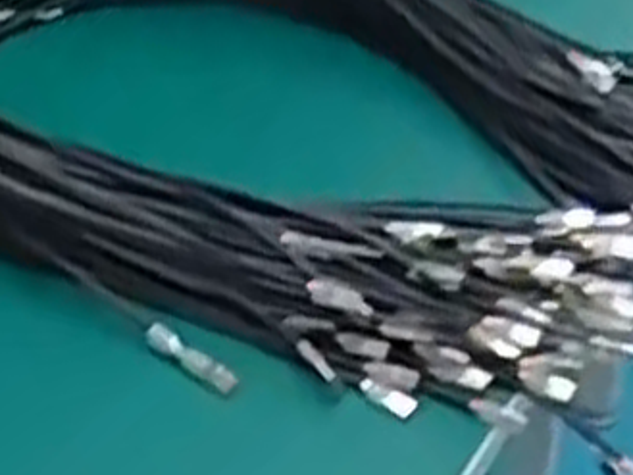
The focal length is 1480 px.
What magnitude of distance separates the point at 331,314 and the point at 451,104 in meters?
0.236

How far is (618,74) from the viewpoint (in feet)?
2.676

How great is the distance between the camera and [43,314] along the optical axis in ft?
2.060

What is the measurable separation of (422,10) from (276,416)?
303 millimetres

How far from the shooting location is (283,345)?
615 mm

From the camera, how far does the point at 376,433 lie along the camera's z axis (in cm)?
60.4

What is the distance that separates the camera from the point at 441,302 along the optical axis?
0.628 meters

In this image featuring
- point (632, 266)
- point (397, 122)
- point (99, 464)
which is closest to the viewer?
point (99, 464)

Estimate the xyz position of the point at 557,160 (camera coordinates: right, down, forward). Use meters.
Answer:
(0.121, -0.038, 0.752)

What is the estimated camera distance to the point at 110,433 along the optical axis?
1.970 ft

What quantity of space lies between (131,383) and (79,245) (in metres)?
0.080

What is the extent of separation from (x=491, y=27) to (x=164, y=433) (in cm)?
32.5

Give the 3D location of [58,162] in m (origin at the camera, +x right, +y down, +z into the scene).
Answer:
(-0.115, -0.033, 0.667)

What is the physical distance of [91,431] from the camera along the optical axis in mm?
600

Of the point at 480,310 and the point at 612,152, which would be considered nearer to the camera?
the point at 480,310

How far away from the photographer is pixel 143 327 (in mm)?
625

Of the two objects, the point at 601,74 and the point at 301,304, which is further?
the point at 601,74

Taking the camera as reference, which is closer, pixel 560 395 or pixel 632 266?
pixel 560 395

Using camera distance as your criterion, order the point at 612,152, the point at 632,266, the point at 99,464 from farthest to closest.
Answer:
the point at 612,152 > the point at 632,266 > the point at 99,464

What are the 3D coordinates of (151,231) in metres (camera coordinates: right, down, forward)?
(-0.073, -0.002, 0.656)

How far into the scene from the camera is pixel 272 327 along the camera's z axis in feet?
2.040

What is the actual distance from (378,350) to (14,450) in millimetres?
155

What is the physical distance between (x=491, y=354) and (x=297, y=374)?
81 millimetres
